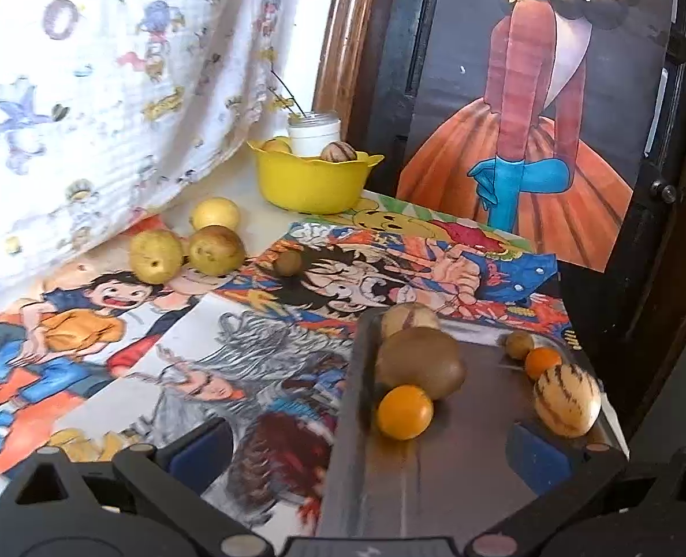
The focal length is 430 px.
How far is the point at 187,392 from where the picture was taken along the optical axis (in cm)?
26.1

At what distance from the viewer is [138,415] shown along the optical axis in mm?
226

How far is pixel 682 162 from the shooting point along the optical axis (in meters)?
0.83

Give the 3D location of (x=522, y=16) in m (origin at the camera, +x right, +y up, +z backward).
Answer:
(0.404, 0.627, -0.803)

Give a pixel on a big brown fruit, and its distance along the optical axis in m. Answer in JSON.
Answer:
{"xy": [419, 363], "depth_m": 0.282}

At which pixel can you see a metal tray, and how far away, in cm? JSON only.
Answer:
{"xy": [424, 483], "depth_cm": 22.6}

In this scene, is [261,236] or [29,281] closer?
[29,281]

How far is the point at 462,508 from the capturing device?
21.1 centimetres

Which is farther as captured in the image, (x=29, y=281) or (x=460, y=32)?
(x=460, y=32)

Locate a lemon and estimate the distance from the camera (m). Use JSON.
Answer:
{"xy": [216, 213], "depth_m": 0.502}

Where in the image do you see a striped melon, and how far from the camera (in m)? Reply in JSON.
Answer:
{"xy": [566, 400], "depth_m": 0.256}

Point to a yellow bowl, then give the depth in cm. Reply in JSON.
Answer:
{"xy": [315, 180], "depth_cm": 62.0}

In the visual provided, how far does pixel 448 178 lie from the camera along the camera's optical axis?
3.251ft

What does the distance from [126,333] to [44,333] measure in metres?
0.07

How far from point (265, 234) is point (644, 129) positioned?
953 millimetres

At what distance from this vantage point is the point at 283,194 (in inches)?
25.32

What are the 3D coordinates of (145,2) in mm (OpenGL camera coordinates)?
(-184, 258, -304)

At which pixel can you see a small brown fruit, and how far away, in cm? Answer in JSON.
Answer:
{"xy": [286, 262], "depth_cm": 45.5}

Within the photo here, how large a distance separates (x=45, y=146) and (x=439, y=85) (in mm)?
860

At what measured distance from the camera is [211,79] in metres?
0.51

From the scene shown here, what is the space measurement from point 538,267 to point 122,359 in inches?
19.51

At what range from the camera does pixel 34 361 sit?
0.25 m

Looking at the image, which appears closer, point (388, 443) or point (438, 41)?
point (388, 443)
